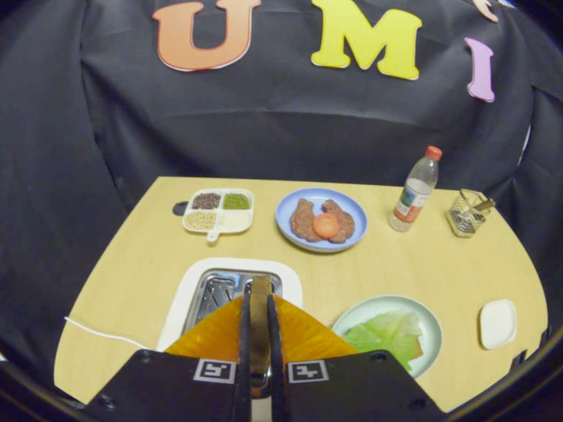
Of pixel (x=326, y=194) and pixel (x=217, y=232), which is a longer way from the camera?
pixel (x=326, y=194)

Estimate how far from the lens pixel (x=243, y=154) is. Measure in inches.
27.9 inches

Which is nearer in depth, pixel (x=100, y=105) or pixel (x=110, y=339)?
pixel (x=110, y=339)

